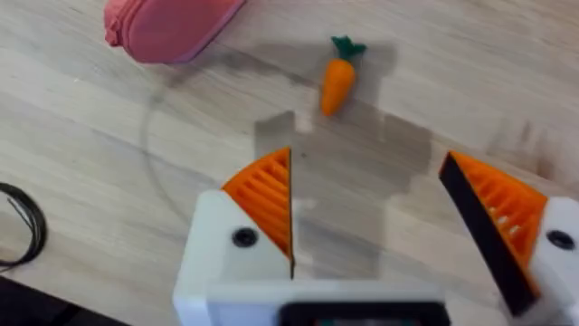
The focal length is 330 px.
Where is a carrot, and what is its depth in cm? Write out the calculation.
Position in the image: (340, 72)
Endpoints: (335, 111), (350, 39)
Span in the image = √((350 - 335)² + (111 - 39)²) = 74 px
Actual span ≈ 7.7 cm
Distance from the camera = focal length · actual span / span in the image = 330 · 7.7 / 74 = 34.3 cm
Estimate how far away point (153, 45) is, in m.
0.30
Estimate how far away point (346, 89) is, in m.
0.33
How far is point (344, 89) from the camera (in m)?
0.33
